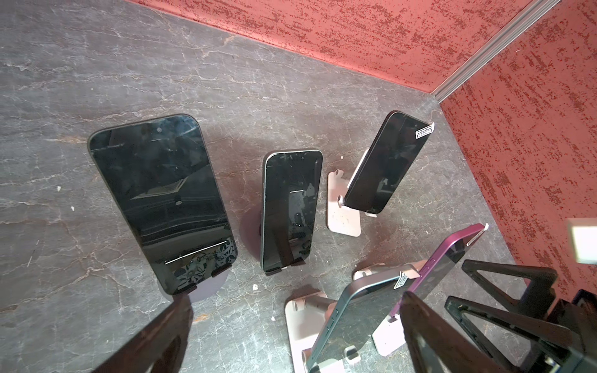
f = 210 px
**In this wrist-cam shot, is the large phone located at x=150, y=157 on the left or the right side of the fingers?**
Left

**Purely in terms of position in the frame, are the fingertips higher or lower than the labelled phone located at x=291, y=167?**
Lower

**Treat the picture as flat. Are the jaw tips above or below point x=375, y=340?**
Above

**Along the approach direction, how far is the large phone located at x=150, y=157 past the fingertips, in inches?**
Approx. 3.4 inches

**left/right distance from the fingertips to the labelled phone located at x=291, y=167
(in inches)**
Left 0.2 inches

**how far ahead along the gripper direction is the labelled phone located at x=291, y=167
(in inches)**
Approx. 5.6 inches

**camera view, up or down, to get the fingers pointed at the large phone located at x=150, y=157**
Up

